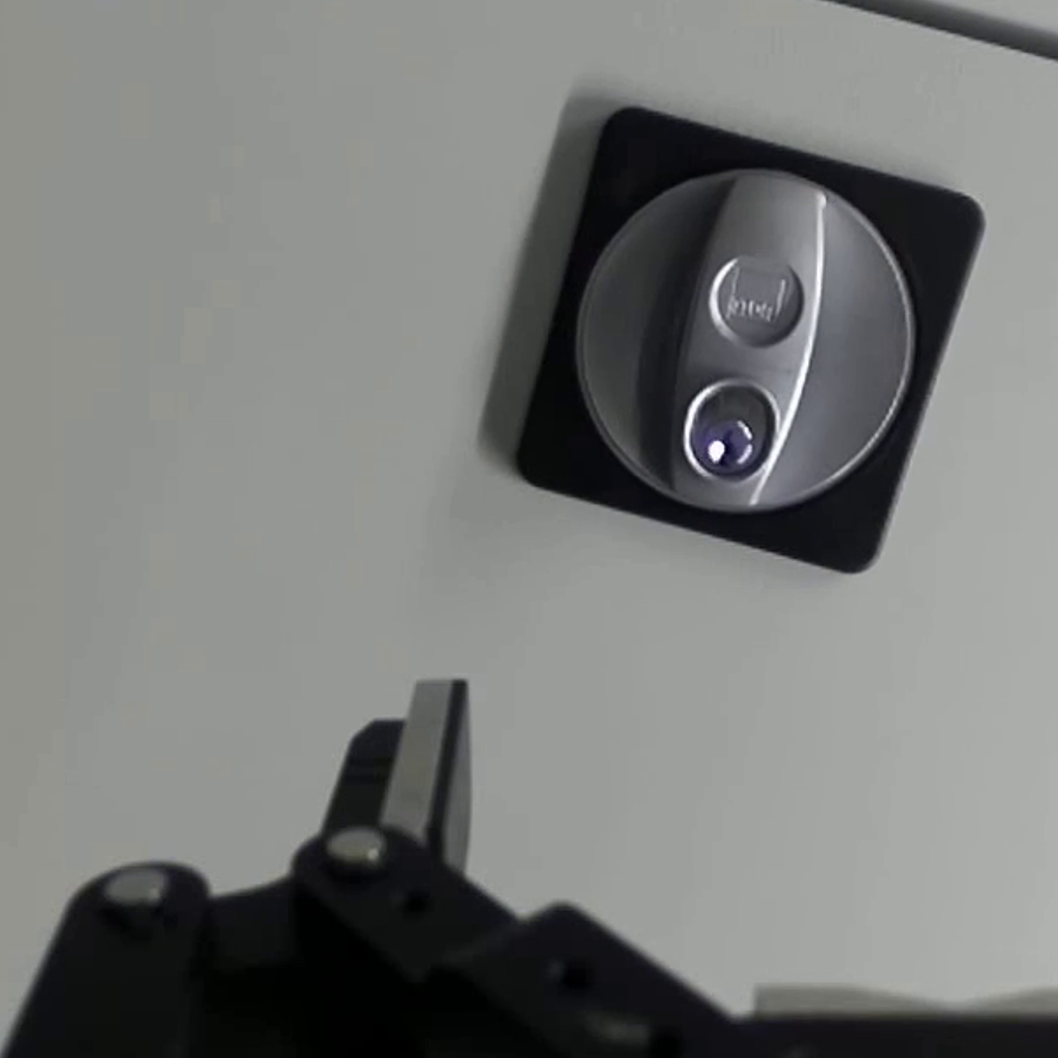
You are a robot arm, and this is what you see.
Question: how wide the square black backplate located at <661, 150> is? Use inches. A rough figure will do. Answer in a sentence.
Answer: The real width of the square black backplate located at <661, 150> is roughly 3 in.

